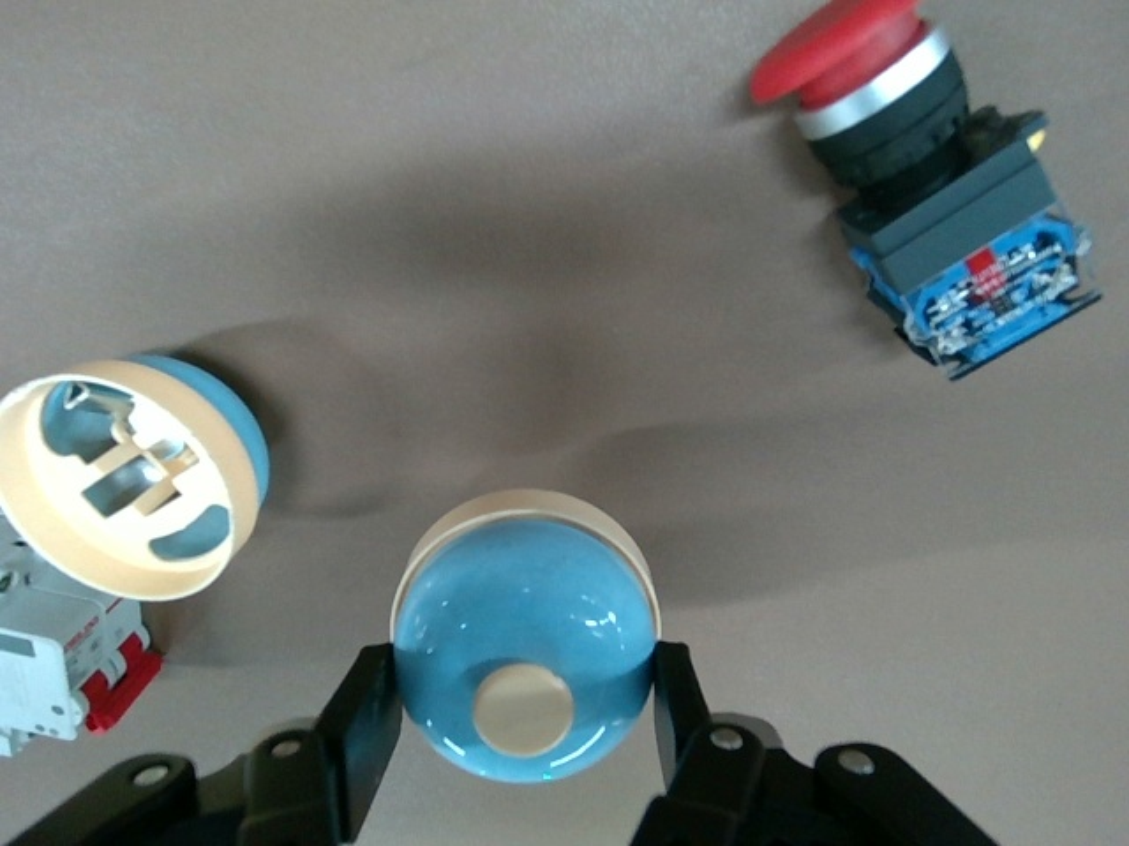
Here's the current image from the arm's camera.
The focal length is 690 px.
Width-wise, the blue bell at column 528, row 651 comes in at fifty-eight millimetres.
